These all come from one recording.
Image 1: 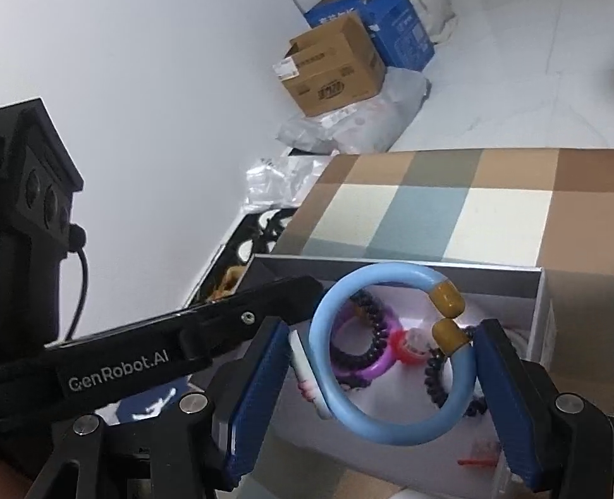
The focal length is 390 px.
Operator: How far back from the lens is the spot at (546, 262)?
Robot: I'd estimate 8 in.
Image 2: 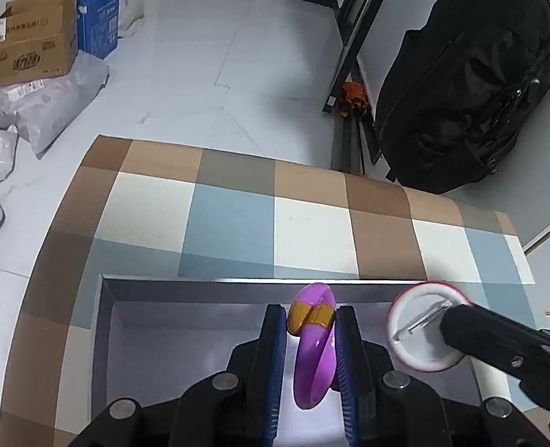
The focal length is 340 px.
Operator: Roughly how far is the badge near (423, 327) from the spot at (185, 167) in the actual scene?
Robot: roughly 8 in
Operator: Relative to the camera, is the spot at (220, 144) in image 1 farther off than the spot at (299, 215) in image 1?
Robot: yes
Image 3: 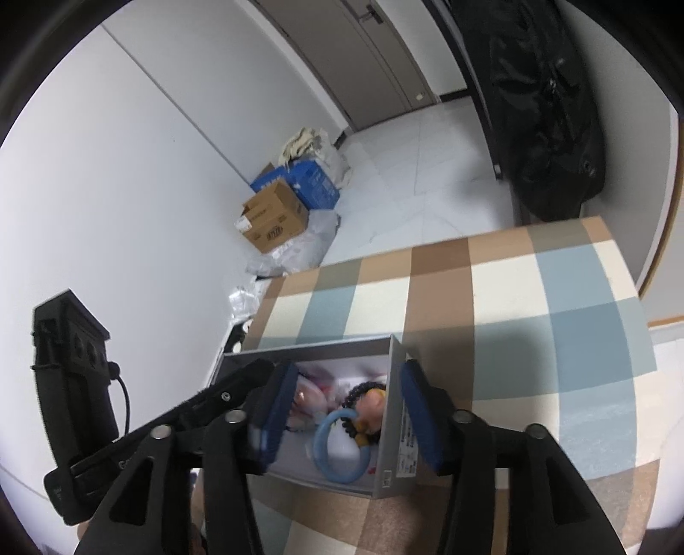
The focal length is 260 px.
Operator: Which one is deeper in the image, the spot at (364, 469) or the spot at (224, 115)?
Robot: Looks like the spot at (224, 115).
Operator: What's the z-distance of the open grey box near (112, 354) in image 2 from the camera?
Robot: 5 in, roughly.
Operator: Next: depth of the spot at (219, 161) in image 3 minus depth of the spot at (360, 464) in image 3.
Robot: The spot at (219, 161) in image 3 sits 35 in further back.
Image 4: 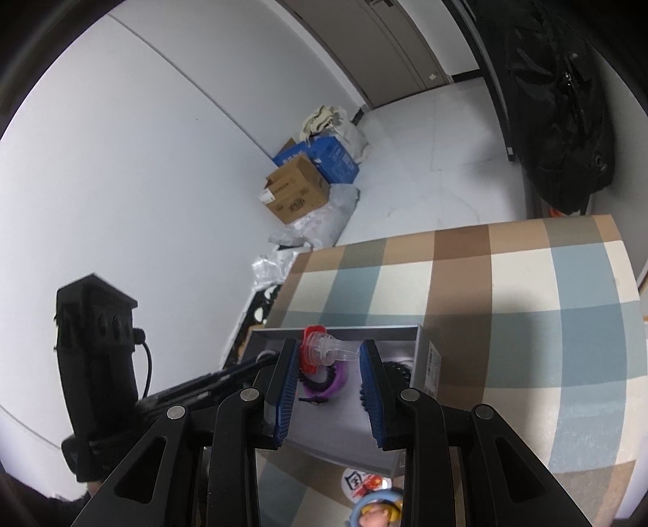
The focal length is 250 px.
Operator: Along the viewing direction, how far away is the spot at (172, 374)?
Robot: I'd say 32 in.
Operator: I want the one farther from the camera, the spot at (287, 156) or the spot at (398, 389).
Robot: The spot at (287, 156) is further.
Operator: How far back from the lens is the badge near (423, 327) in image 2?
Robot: That's 6 in.
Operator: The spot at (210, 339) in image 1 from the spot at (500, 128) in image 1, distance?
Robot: Roughly 38 in in a straight line.
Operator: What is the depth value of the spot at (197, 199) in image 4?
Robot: The camera is 36 in from the spot at (197, 199) in image 4.
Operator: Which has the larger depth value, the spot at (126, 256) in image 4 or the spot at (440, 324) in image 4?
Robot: I'd go with the spot at (126, 256) in image 4.
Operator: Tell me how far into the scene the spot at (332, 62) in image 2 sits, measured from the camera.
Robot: Roughly 55 in from the viewpoint.
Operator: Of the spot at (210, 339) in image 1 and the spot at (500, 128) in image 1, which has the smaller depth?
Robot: The closer one is the spot at (210, 339) in image 1.
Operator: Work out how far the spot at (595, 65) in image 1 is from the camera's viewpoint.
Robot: The spot at (595, 65) in image 1 sits about 30 in away.
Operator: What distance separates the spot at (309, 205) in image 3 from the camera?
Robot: 48 in, roughly.
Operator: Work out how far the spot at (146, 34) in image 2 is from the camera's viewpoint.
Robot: Somewhere near 48 in.
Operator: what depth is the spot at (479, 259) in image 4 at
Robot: It's 8 in away.
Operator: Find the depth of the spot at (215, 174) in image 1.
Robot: Roughly 43 in.
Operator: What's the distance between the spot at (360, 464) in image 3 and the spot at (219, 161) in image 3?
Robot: About 53 in.
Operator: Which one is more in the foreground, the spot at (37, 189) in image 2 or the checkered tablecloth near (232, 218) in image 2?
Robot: Closer: the checkered tablecloth near (232, 218) in image 2
